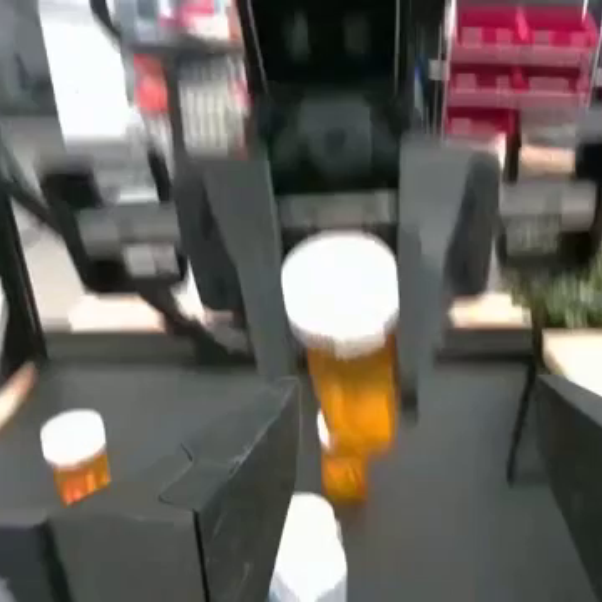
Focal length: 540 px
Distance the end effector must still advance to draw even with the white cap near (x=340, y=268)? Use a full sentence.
Measured along the approach axis, the fingertips are short of the white cap near (x=340, y=268) by 2.4 centimetres.
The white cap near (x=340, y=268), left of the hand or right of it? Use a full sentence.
For alignment with the white cap near (x=340, y=268), the direction of travel is left.
